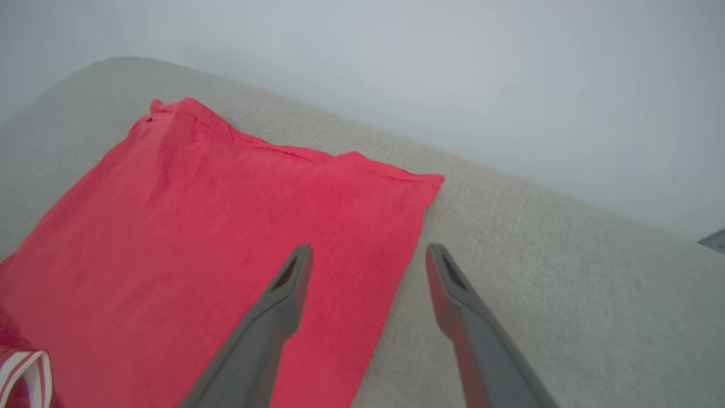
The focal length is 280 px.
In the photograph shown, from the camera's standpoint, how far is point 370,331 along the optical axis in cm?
19.9

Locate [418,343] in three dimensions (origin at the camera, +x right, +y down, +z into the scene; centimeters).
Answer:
(4.0, 9.8, 19.6)

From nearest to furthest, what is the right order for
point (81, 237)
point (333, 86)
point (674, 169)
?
1. point (81, 237)
2. point (674, 169)
3. point (333, 86)

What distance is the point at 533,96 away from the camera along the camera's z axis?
344 mm

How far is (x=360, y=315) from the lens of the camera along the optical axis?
206 mm

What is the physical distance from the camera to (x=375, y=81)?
429 millimetres

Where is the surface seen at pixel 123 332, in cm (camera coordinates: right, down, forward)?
(-17.4, 9.5, 20.1)

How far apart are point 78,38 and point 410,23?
0.895 metres

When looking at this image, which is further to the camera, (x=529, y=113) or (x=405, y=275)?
(x=529, y=113)

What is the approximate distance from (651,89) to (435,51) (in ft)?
0.766

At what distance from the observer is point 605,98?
0.309 m

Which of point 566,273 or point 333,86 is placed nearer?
point 566,273

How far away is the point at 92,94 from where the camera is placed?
379 mm

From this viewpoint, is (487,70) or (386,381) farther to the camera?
(487,70)

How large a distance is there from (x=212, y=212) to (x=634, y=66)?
0.440 meters

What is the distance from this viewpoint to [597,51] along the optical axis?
279mm

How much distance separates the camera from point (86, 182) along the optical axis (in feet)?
0.930

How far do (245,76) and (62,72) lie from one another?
0.593m

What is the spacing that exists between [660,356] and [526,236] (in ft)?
0.398

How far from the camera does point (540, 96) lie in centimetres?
34.0

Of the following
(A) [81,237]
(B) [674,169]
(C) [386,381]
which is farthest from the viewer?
(B) [674,169]

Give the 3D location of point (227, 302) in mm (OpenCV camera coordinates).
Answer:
(-102, 76, 214)

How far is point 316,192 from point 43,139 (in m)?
0.358
